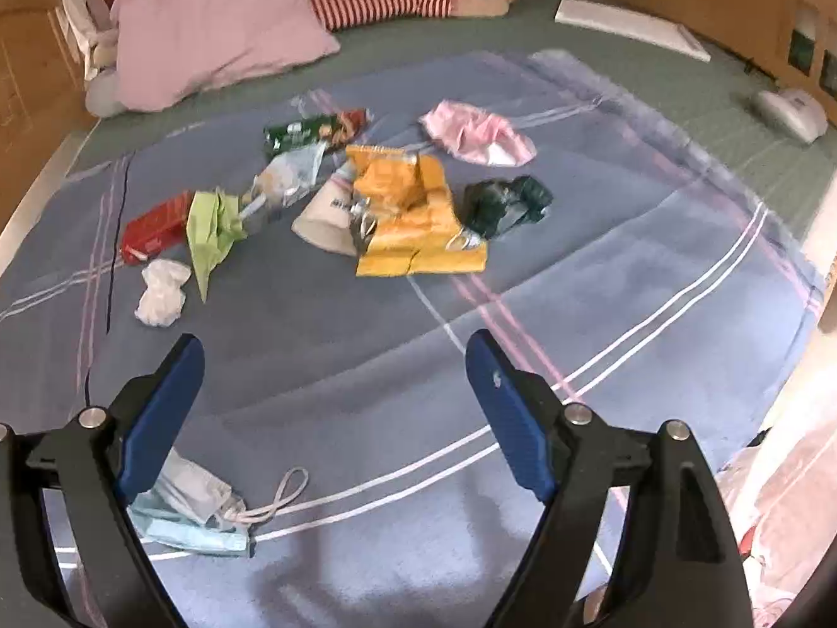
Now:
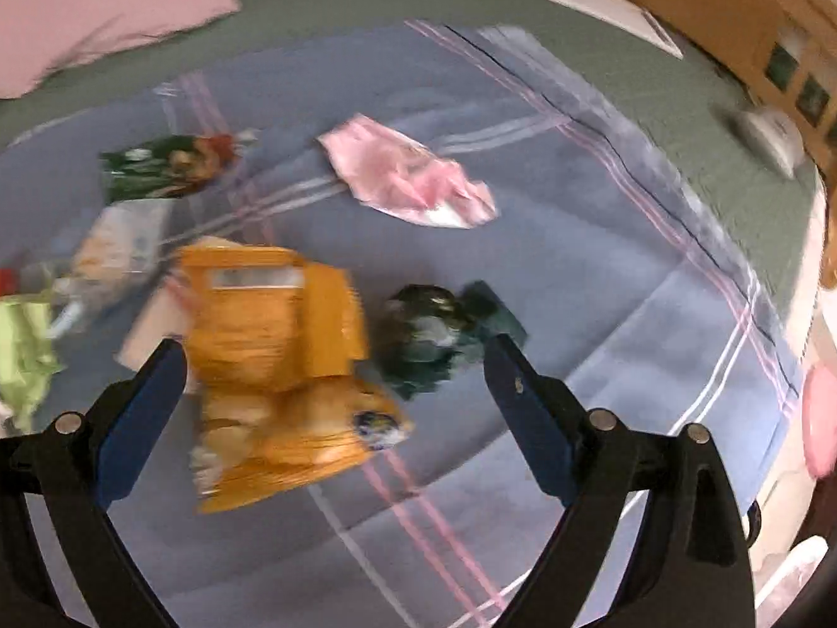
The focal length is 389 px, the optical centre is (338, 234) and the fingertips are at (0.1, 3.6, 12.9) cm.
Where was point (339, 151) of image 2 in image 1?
[431, 124]
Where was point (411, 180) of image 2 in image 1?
[477, 129]
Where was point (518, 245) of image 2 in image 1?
[552, 172]
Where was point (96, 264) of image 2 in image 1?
[268, 189]
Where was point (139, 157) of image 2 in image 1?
[293, 130]
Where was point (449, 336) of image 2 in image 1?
[503, 191]
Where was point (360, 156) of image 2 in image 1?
[445, 123]
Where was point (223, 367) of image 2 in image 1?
[376, 197]
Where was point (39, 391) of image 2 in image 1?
[225, 252]
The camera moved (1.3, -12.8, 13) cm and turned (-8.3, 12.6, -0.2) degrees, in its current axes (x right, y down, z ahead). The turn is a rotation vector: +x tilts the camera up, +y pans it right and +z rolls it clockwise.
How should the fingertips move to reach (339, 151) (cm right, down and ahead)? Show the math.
Match in image 1: (431, 124)
Lens distortion: too large to triangulate
Estimated depth: about 29.0 cm
Right of the camera = (x - centre x) * depth / focal length = (339 - 338) * 29.0 / 389 = 0.1 cm
Down from the camera = (y - centre y) * depth / focal length = (151 - 234) * 29.0 / 389 = -6.2 cm
Offset = (right, down, depth) - fingertips = (0.1, -6.2, 29.0) - (0.1, 3.6, 12.9) = (0.0, -9.8, 16.1) cm
Between the fingers? no
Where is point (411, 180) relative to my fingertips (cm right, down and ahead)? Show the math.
Match in image 1: (477, 129)
Lens distortion: too large to triangulate
Estimated depth: about 24.5 cm
Right of the camera = (x - centre x) * depth / focal length = (411 - 338) * 24.5 / 389 = 4.6 cm
Down from the camera = (y - centre y) * depth / focal length = (180 - 234) * 24.5 / 389 = -3.4 cm
Offset = (right, down, depth) - fingertips = (4.6, -3.4, 24.5) - (0.1, 3.6, 12.9) = (4.5, -7.0, 11.6) cm
Between the fingers? no
